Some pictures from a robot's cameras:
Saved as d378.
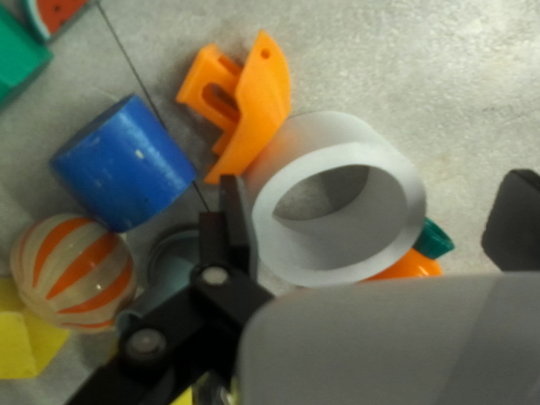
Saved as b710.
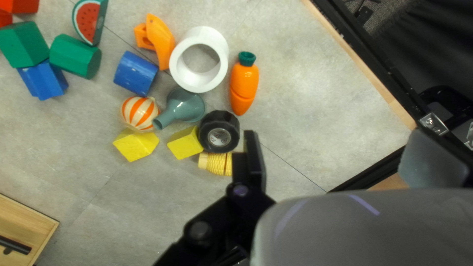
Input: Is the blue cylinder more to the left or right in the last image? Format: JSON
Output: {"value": "left"}
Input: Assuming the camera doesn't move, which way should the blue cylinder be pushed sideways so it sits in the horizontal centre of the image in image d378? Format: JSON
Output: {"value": "right"}
